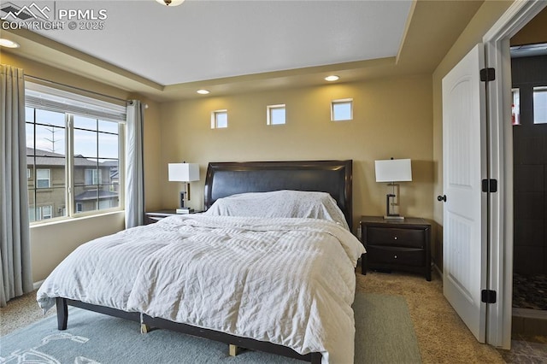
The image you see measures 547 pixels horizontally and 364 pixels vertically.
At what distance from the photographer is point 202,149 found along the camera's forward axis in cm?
442

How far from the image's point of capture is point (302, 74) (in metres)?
3.42

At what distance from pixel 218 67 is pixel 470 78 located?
104 inches

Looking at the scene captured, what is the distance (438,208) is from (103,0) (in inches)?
151

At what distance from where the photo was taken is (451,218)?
7.95 ft

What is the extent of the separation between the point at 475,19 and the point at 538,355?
2421mm

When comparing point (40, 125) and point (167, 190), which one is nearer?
point (40, 125)

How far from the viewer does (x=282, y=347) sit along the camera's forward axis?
1516 millimetres

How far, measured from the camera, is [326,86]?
12.4ft

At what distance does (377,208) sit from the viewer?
3.62 metres

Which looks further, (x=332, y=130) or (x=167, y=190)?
(x=167, y=190)

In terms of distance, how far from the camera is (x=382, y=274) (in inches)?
127

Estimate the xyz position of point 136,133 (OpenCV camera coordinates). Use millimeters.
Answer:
(-2015, -709, 4020)

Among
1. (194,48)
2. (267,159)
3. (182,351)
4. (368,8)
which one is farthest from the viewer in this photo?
(267,159)

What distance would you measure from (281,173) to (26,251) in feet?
9.59

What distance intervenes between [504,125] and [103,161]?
446 centimetres

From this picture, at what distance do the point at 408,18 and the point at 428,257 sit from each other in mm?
2405

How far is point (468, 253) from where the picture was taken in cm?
208

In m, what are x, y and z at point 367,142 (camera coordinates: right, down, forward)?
(1.25, -0.53, 3.63)

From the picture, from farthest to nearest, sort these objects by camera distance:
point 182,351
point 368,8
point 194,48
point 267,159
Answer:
point 267,159 > point 194,48 > point 368,8 > point 182,351

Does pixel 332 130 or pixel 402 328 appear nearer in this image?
pixel 402 328

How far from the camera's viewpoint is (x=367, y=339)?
6.53ft

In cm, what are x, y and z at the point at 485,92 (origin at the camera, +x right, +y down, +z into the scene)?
(147, -62, 190)
